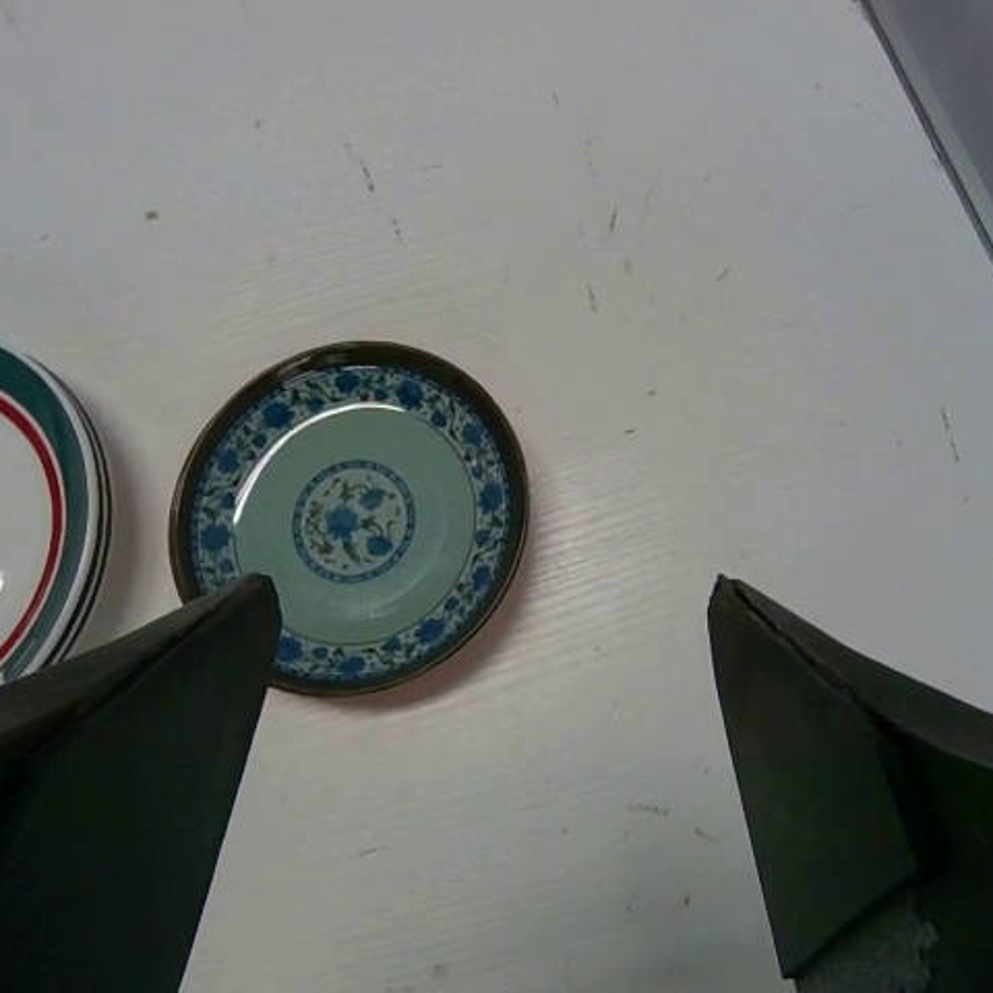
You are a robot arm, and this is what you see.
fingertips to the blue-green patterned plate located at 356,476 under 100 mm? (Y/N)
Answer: N
